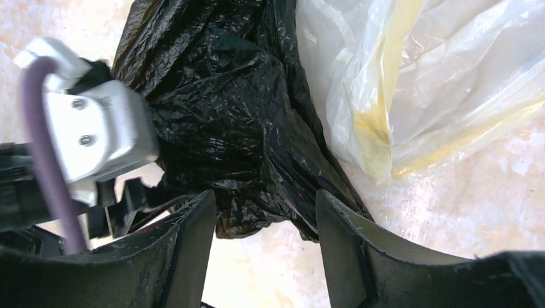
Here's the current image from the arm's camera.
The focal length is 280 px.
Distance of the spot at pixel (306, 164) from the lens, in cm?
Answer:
Approximately 24.2 cm.
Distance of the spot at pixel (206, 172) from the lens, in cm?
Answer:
Approximately 29.4 cm.
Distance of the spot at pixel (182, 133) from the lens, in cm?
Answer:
Approximately 28.5 cm.
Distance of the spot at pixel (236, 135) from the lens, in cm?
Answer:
Approximately 27.7 cm.
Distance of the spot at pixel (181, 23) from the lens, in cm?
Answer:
Approximately 29.6 cm.
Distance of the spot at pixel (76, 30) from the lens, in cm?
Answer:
Approximately 39.0 cm.
